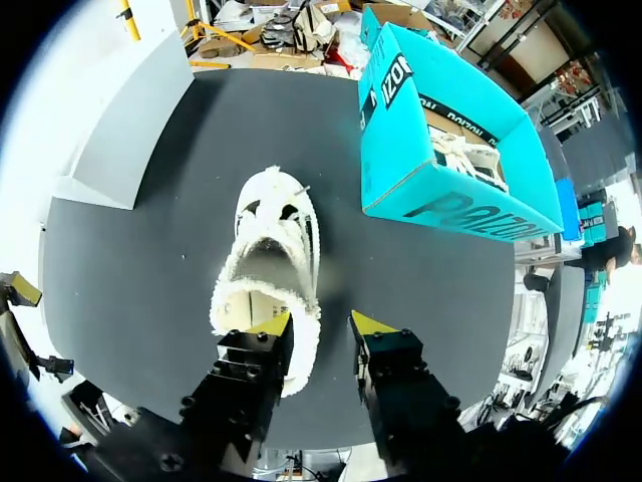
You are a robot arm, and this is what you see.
Compare the depth of the black bench at (150, 291) and the shoe at (266, 257). Which is farther? Answer in a sentence.
When the black bench at (150, 291) and the shoe at (266, 257) are compared by camera distance, the farther is the black bench.

How far does the shoe at (266, 257) sit from the spot at (176, 282) (m)? Roughly is fine. Answer in a sentence.
Measured in 3D, the distance from the spot at (176, 282) to the shoe at (266, 257) is 0.17 m.

Is the teal shoebox at (441, 206) at less than 0.4 m from the camera? Answer yes or no.
yes

I want to know how far the spot at (459, 170) is from the camera. [m] Roughly is fine. Answer in a sentence.
The spot at (459, 170) sits 0.24 m from the camera.

